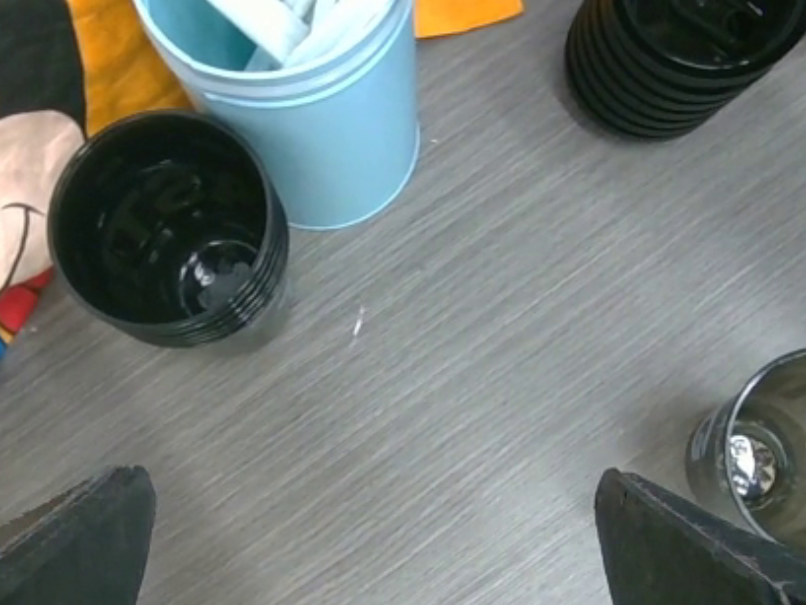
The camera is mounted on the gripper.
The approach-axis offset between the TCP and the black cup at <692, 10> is 10.7 in.
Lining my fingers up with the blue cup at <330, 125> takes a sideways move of 0.7 in left.
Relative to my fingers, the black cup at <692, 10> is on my right.
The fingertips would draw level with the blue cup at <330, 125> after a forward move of 7.8 in.
